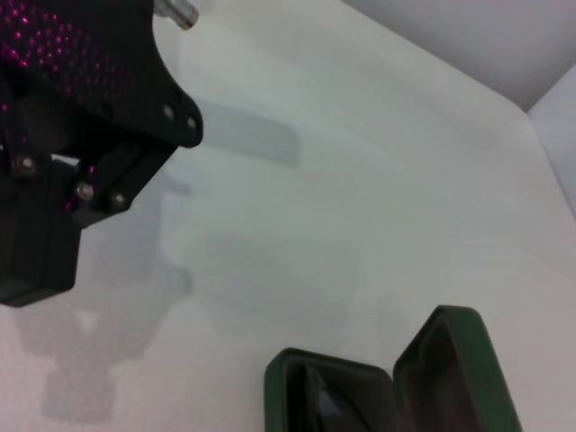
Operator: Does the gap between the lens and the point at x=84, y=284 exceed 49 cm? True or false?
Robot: False
